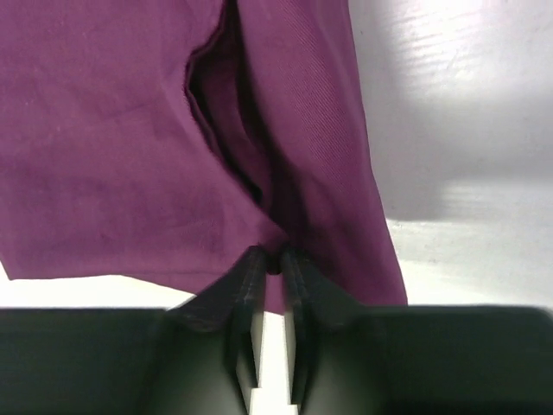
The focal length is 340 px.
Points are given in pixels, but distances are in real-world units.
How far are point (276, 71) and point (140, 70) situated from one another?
0.323 feet

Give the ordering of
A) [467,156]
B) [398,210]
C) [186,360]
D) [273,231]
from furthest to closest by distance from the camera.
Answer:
[398,210] → [467,156] → [273,231] → [186,360]

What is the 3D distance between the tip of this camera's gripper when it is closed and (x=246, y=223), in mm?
15

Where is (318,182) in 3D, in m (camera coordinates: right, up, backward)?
(0.016, 0.009, -0.124)

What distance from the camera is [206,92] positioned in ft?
0.49

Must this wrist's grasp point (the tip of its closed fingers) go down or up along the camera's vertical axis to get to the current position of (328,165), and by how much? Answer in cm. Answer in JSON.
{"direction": "up", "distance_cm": 3.3}

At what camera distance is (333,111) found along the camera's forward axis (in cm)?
11.5

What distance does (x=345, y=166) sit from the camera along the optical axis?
121mm

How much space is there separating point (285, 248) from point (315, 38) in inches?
3.03

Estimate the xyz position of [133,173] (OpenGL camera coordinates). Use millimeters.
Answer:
(-84, 20, -201)

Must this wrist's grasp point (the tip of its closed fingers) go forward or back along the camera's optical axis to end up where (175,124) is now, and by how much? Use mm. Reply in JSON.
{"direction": "forward", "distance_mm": 27}

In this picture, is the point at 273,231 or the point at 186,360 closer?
the point at 186,360

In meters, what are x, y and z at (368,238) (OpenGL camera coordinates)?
(0.035, -0.012, -0.128)

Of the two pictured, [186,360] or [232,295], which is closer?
[186,360]

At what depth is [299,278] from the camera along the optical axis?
100 millimetres

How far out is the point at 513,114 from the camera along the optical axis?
0.484 feet

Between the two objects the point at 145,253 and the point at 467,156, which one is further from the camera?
the point at 145,253

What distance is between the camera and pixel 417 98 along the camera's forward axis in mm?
163

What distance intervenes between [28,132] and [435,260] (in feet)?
0.91

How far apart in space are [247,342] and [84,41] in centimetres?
20.3

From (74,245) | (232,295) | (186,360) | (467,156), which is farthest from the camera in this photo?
(74,245)

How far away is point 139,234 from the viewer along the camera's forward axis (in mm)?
203

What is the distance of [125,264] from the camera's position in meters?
0.21

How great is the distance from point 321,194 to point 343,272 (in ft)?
0.11

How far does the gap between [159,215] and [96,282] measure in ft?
0.92

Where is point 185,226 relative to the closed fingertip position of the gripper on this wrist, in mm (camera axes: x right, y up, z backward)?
(-46, 8, -35)

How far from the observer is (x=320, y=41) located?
0.11 m
